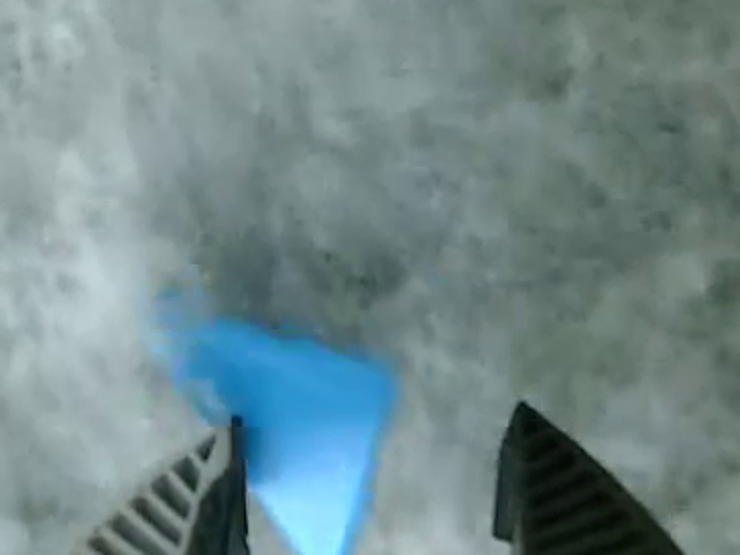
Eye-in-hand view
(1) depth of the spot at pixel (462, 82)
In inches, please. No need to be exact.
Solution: About 5 in.
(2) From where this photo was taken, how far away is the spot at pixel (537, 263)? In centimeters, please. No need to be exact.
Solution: About 14 cm.
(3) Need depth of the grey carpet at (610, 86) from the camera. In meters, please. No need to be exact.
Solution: About 0.13 m.
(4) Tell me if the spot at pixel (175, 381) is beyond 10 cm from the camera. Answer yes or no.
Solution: Yes.
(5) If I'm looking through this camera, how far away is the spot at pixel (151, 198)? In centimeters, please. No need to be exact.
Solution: About 14 cm.
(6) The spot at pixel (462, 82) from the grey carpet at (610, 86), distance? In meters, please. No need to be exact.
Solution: About 0.02 m.
